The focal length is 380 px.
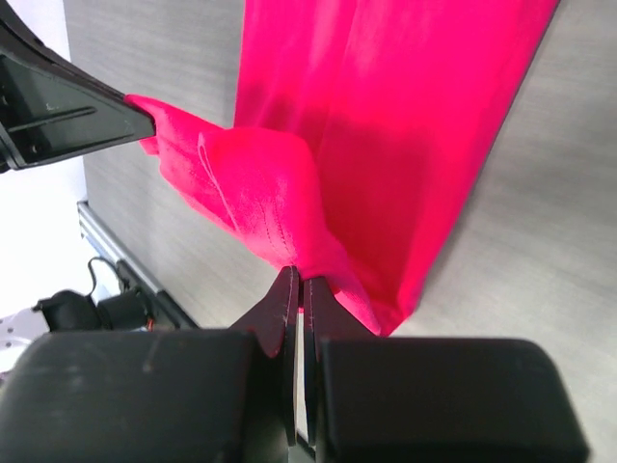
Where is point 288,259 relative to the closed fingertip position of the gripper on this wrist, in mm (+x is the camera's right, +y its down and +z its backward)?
(-5, -7, 8)

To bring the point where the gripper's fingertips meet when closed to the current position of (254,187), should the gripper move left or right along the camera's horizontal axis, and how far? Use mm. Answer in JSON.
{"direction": "left", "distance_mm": 20}

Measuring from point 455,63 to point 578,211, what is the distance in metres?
0.093

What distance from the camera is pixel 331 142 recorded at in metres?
0.259

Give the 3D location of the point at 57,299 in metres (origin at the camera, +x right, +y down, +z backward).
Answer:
(-0.344, 0.093, -0.509)

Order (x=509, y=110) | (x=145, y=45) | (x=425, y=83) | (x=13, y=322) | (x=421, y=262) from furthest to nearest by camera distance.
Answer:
(x=13, y=322) → (x=145, y=45) → (x=421, y=262) → (x=425, y=83) → (x=509, y=110)

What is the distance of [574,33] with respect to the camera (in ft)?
0.522

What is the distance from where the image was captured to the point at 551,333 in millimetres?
194

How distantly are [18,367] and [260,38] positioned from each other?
0.966 ft

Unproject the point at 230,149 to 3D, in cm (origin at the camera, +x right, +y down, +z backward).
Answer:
(-3.6, -3.7, -17.0)

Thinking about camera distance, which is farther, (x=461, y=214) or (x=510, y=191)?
(x=461, y=214)

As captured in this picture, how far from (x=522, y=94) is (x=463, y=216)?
0.068 meters

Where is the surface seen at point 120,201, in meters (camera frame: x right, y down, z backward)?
(-0.295, -0.047, -0.587)

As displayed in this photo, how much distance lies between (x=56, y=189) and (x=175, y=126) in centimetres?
64.3

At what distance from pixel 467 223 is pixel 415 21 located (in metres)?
0.112

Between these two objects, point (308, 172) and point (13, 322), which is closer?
point (308, 172)

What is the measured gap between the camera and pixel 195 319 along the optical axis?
496 mm

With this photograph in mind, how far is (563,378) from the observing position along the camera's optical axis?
0.195m

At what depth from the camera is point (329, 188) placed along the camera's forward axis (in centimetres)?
26.8

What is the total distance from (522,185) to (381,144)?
0.083 metres

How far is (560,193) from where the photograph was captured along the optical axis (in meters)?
0.177

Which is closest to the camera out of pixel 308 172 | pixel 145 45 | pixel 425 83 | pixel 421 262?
pixel 308 172

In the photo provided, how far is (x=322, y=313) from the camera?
3.70 inches

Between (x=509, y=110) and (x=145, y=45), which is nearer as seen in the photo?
(x=509, y=110)

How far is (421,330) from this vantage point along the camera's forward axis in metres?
0.251

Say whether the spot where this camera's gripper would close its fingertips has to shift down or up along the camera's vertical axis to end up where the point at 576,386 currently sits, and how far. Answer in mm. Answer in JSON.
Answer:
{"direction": "down", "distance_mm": 62}

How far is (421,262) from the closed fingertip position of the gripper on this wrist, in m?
0.109
